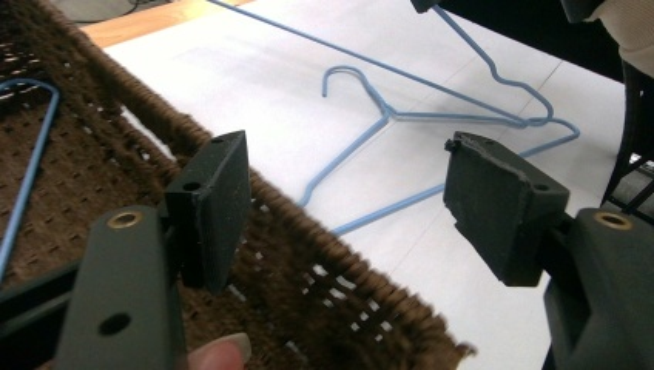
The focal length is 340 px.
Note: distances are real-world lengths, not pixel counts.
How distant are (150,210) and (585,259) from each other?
0.092 meters

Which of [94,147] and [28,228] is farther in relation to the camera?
[94,147]

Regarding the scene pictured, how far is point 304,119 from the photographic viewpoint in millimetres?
337

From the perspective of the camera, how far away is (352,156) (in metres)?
0.313

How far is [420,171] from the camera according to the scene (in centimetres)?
31.2

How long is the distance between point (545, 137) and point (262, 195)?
0.360 metres

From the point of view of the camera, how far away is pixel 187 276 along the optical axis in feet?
0.272

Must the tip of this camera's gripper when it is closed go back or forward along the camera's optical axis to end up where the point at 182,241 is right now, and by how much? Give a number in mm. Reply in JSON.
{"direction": "back", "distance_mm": 29}

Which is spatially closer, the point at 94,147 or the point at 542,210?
the point at 542,210

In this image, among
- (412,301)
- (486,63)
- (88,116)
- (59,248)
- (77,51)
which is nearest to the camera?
(412,301)

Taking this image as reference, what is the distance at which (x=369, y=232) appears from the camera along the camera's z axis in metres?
0.264

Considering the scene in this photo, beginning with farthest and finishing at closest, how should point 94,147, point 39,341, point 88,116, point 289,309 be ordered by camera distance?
1. point 94,147
2. point 88,116
3. point 289,309
4. point 39,341

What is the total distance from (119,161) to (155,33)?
0.710ft

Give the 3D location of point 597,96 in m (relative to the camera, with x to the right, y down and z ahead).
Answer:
(0.356, -0.117, 0.437)

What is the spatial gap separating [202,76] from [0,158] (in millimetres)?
184

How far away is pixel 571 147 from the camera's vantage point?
1.192 feet

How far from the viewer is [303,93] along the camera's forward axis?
36.4cm

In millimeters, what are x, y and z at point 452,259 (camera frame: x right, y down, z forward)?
(97, 58, 258)

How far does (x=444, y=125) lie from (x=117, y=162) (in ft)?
1.026

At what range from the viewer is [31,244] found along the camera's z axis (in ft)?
0.718

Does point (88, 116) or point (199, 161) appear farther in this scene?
point (88, 116)

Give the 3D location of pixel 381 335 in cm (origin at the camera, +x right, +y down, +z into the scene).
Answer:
(2.0, 5.4, 12.1)

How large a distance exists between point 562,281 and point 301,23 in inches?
18.37

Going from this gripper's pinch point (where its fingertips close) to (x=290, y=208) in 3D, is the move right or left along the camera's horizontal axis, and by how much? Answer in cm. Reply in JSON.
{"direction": "left", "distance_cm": 1.8}

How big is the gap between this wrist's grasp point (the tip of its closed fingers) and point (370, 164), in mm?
206

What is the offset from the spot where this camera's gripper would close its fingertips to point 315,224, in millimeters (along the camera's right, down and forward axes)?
(-9, 19, 15)

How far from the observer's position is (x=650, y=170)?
1.242 m
